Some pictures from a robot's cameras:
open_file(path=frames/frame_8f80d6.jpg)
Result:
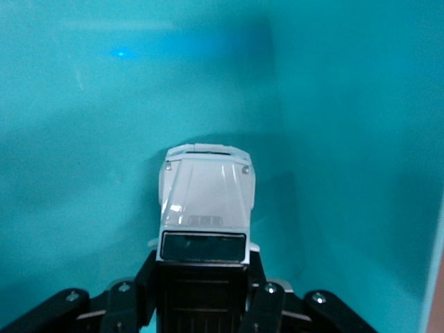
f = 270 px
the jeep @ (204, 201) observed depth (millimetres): 134
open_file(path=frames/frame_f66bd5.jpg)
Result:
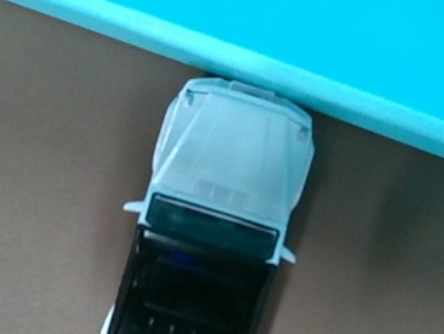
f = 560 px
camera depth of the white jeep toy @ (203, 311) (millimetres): 166
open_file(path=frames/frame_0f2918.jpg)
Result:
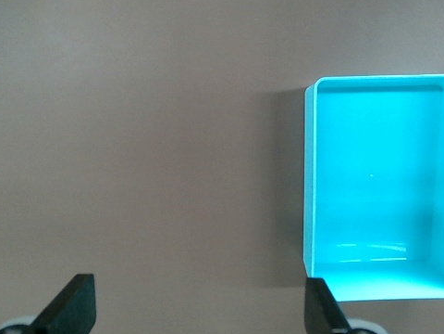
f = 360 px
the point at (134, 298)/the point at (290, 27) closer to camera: point at (290, 27)
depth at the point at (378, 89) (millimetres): 557
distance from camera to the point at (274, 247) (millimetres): 617
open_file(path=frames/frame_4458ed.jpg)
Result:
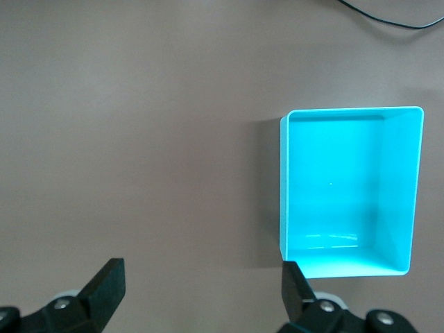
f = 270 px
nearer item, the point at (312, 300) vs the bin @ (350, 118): point at (312, 300)
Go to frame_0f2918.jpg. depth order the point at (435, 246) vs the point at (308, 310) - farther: point at (435, 246)
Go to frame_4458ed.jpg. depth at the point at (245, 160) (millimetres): 579
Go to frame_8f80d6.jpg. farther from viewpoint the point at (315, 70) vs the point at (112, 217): point at (112, 217)
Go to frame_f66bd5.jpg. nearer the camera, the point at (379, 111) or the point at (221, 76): point at (379, 111)
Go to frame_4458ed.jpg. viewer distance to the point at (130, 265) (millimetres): 619
